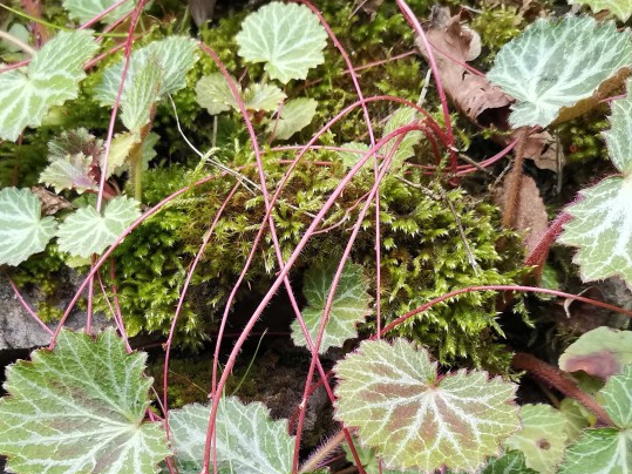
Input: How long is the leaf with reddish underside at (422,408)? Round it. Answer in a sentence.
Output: It comes to about 2 in.
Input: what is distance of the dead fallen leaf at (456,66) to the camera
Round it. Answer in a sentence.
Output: That's 11 in.
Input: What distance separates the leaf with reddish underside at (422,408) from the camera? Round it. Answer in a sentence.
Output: Its depth is about 8 in.
